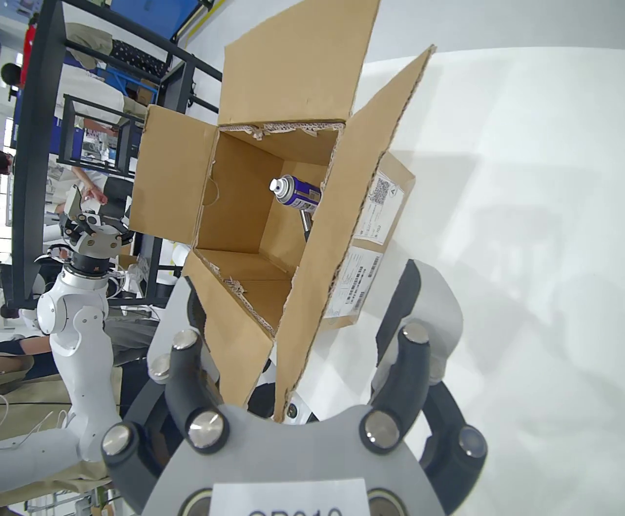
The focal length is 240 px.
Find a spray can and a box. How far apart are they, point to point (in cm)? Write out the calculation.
Spray can: at (298, 194), depth ≈ 35.1 cm
Box: at (265, 285), depth ≈ 39.4 cm
Gap across the image ≈ 15.1 cm
Depth gap = 39.4 − 35.1 = 4.3 cm
Total distance = √(gap across the image² + depth gap²) = √(15.1² + 4.3²) = 15.7 cm
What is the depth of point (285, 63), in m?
0.254
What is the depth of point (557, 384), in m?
0.206
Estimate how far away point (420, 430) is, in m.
0.295
